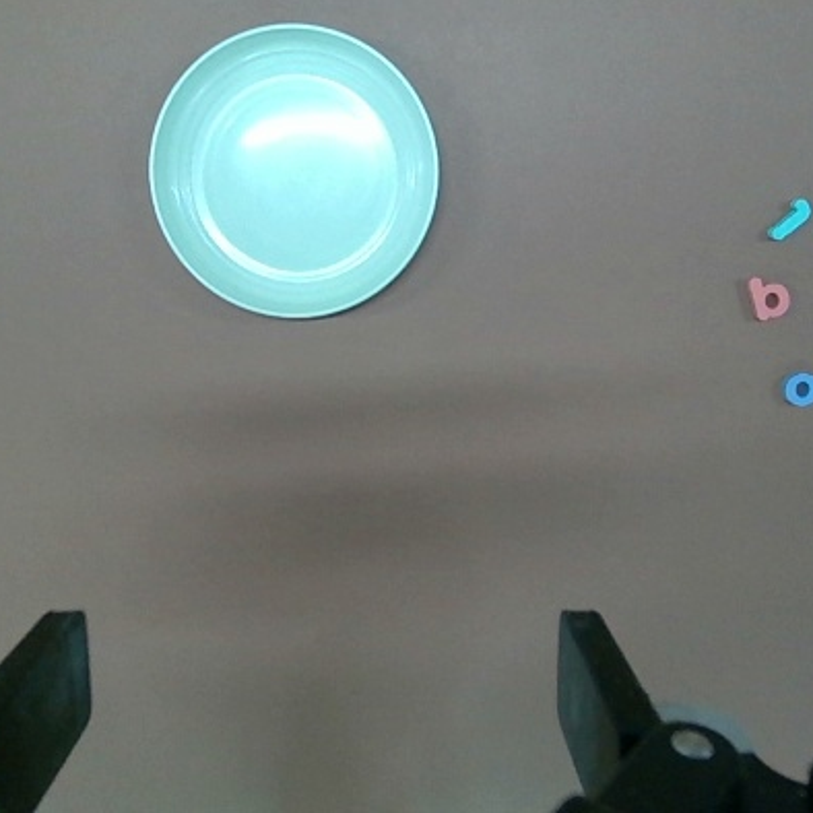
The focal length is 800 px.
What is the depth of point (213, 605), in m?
0.614
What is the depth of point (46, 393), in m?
0.592
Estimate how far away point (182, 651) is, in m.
0.620
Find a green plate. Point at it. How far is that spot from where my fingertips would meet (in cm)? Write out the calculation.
Where the fingertips would meet: pixel (325, 629), depth ~ 16.4 cm
Green plate: pixel (291, 172), depth ~ 56.2 cm
Ahead = object depth - fingertip depth = 56.2 - 16.4 = 39.8 cm
Right of the fingertips ~ -4.8 cm
Down from the fingertips ~ -17.1 cm
Straight-line distance = sqrt(ahead**2 + right**2 + down**2) = sqrt(39.8**2 + (-4.8)**2 + (-17.1)**2) = 43.6 cm
